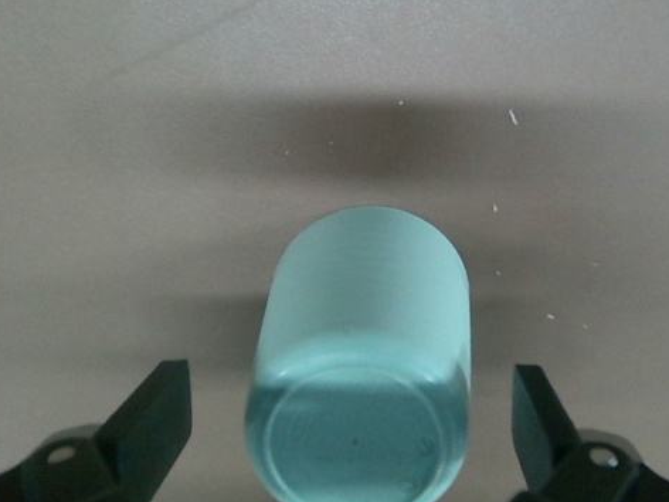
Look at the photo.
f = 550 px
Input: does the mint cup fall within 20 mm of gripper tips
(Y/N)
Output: N
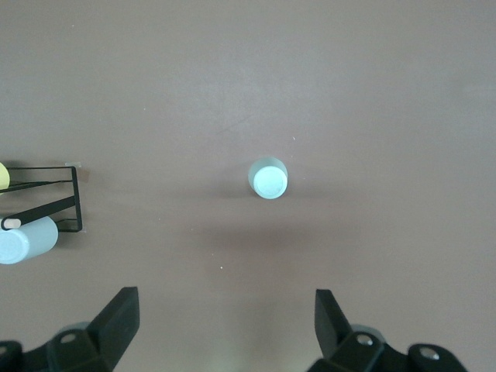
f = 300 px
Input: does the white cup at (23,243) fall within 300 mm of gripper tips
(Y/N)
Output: N
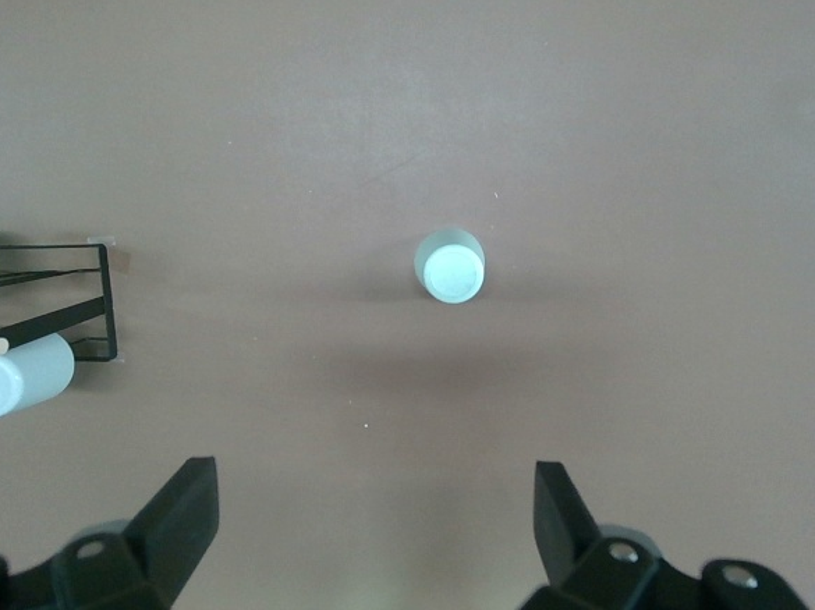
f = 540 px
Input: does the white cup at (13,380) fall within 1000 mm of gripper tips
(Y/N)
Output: Y
